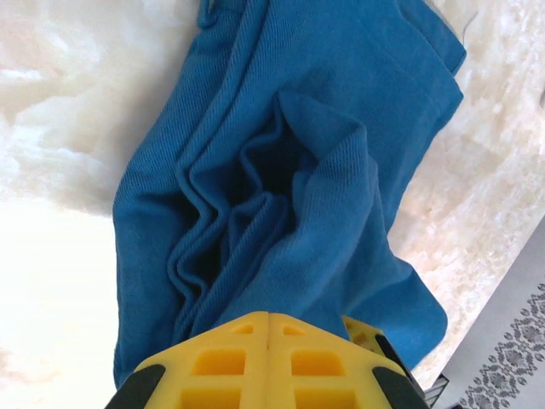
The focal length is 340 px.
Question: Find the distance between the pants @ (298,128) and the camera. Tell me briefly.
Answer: The pants @ (298,128) is at a depth of 18.4 cm.

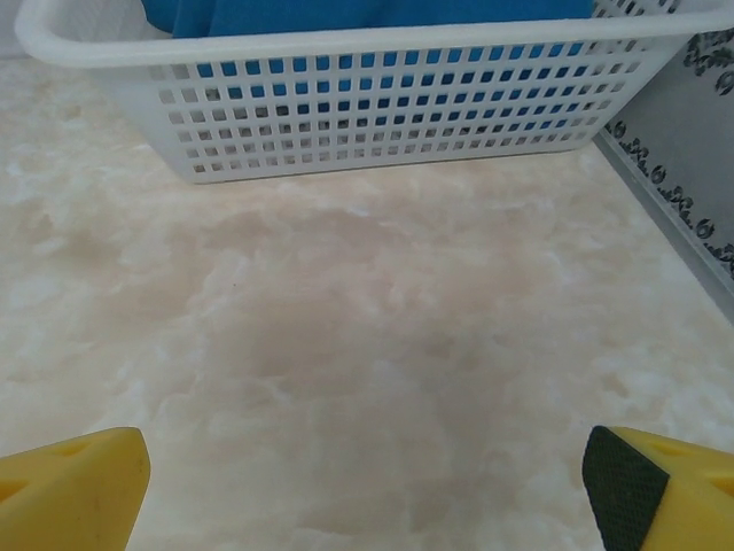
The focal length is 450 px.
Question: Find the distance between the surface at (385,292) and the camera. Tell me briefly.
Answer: The surface at (385,292) is at a depth of 24.0 cm.

